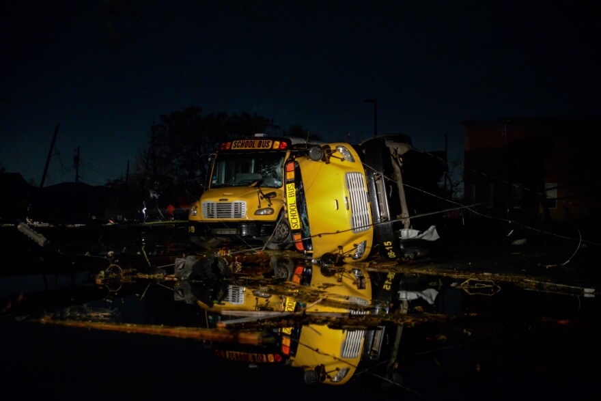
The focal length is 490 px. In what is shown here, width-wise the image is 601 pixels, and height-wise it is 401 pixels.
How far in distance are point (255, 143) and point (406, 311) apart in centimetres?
945

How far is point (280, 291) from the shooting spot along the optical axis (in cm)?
716

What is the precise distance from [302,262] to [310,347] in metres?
6.74

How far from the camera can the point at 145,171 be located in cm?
5375

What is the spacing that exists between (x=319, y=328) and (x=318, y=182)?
18.8 feet

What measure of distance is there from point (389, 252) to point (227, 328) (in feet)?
18.3

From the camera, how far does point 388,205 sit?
973cm

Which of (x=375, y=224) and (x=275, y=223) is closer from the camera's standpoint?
(x=375, y=224)

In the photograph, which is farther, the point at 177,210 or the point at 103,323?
the point at 177,210

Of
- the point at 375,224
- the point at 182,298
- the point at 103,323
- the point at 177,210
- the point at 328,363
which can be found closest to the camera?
the point at 328,363

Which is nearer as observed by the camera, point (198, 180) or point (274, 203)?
point (274, 203)

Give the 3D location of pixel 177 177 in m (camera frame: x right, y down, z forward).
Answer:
(-11.78, -2.17, 47.06)

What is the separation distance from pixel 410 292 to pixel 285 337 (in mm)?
2968

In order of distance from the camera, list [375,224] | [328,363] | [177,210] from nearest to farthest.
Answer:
[328,363] → [375,224] → [177,210]

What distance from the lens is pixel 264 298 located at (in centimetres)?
661

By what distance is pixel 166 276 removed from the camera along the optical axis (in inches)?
348

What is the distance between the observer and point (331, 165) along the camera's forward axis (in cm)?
1026

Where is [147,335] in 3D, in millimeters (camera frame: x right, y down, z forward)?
(-1481, 1305, 4750)

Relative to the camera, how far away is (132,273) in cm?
918

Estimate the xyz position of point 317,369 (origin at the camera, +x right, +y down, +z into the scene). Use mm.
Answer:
(127, 1283, 3723)

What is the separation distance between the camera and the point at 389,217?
9672 mm

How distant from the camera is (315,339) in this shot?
4539mm

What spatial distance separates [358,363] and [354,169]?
6.46m
